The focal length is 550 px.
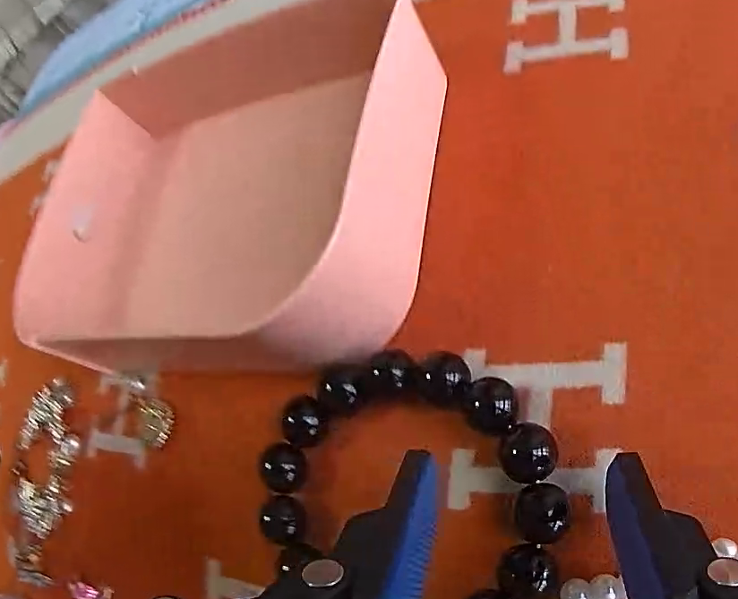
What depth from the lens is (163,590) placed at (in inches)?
6.95

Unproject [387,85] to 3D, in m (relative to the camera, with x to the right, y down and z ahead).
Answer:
(0.003, -0.060, 0.148)

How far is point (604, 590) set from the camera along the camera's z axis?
10.5cm

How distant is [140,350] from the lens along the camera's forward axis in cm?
17.2

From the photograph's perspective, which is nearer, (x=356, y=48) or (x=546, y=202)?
(x=546, y=202)

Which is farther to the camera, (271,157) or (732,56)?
(271,157)

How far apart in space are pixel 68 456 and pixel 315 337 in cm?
16.4

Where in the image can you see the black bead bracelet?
[531, 451]

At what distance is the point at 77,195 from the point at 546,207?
21.2 centimetres

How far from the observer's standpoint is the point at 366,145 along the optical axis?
137mm

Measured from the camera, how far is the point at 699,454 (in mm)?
112

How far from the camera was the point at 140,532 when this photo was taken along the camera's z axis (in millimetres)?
191

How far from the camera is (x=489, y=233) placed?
0.532ft

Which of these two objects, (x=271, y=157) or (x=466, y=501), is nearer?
(x=466, y=501)

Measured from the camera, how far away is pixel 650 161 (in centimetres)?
14.6

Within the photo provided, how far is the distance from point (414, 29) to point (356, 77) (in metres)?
0.06

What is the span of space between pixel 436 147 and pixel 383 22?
5.3cm

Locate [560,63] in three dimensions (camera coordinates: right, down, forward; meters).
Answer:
(0.063, -0.086, 0.175)
